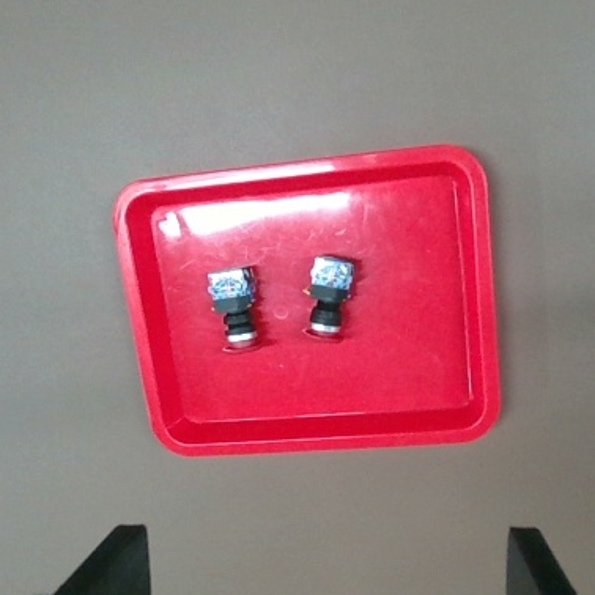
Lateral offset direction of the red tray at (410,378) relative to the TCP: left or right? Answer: right
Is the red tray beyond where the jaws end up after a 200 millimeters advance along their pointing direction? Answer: yes
